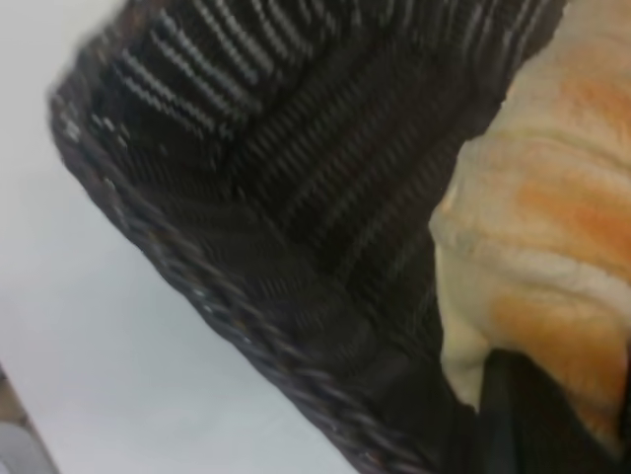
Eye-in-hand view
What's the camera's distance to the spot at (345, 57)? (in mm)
327mm

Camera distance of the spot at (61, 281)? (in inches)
12.7in

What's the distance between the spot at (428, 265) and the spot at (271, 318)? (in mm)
110mm

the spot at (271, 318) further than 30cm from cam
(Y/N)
N

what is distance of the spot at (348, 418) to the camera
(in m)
0.189m

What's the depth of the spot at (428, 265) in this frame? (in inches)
11.4in

